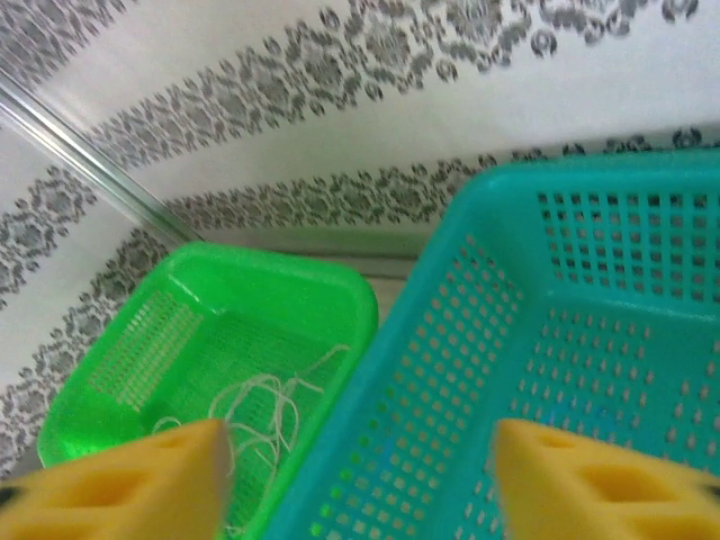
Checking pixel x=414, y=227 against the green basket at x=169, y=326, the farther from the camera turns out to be the green basket at x=169, y=326.
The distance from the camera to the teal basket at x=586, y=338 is 11.9 inches.
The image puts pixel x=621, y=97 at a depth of 9.5 inches.
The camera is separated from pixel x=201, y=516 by 3.0 inches.
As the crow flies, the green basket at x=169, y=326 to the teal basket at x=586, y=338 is 18.2 inches.
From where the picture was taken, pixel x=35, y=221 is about 22.8 inches away.
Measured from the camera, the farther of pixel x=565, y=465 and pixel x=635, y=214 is pixel x=635, y=214.
